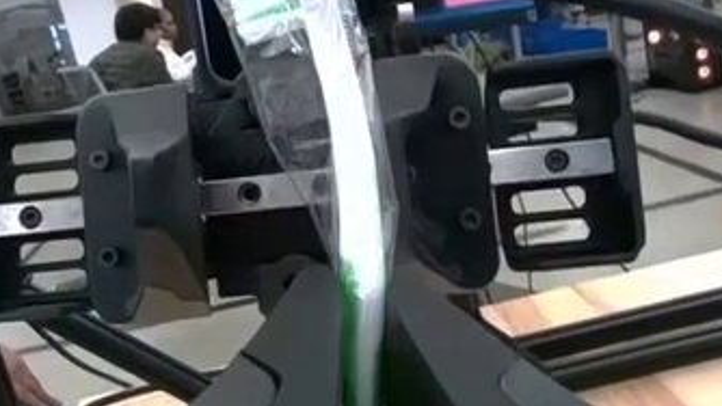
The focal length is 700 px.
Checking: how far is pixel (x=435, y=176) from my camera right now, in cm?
~17.4 cm
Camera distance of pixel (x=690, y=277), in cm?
~73.2 cm
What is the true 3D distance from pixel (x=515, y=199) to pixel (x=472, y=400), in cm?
~13.6 cm
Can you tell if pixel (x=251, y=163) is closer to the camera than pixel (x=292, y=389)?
no
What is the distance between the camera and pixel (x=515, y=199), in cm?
~19.8 cm
